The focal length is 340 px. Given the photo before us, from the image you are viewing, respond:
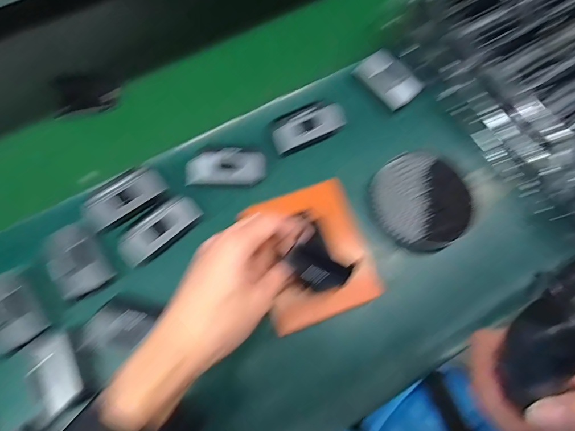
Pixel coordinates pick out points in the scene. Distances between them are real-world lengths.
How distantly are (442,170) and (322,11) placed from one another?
0.39 m

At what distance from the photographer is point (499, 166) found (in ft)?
1.33

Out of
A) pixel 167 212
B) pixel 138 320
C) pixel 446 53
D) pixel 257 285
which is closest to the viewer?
pixel 257 285

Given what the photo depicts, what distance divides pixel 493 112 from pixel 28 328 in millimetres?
546

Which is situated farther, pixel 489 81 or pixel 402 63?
pixel 402 63

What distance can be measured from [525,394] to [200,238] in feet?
1.10

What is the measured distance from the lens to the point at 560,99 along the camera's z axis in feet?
1.21

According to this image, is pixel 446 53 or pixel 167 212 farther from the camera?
pixel 446 53

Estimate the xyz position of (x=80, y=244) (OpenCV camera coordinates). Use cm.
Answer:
(-22.0, 3.1, 36.3)

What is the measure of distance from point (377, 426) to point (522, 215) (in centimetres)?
31.4

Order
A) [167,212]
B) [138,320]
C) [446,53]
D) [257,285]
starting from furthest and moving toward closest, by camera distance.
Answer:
[446,53], [167,212], [138,320], [257,285]

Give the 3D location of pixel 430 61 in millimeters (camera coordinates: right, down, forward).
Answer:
(179, -193, 428)

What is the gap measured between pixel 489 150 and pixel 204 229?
35.5cm

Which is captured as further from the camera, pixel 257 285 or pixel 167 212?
pixel 167 212

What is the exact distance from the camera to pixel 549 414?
0.21 meters

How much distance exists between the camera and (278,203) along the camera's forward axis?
0.37m

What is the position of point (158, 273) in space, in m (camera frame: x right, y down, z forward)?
(-0.144, 0.065, 0.382)

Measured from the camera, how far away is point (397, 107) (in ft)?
1.40

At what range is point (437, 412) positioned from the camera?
0.43 metres

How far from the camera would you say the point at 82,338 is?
1.118 feet

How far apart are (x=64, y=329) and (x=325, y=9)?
1.996ft

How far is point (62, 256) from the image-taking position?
1.165 feet

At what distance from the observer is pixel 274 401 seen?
0.36 metres
